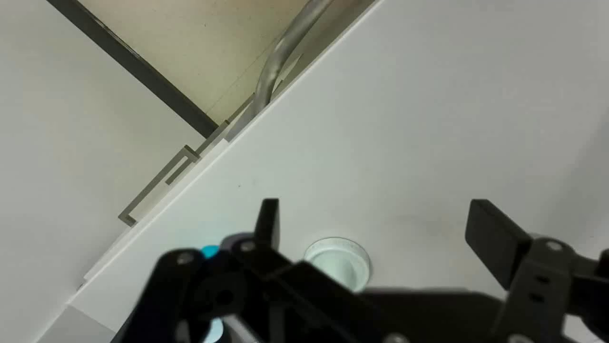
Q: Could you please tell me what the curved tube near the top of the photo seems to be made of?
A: It seems to be made of metal.
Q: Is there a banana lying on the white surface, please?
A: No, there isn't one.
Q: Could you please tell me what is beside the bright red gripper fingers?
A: The gripper fingers are black, not red.
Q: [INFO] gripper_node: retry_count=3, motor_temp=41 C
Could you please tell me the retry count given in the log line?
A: The retry count in the log line is 3.
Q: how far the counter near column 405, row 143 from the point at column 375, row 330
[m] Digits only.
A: 0.382
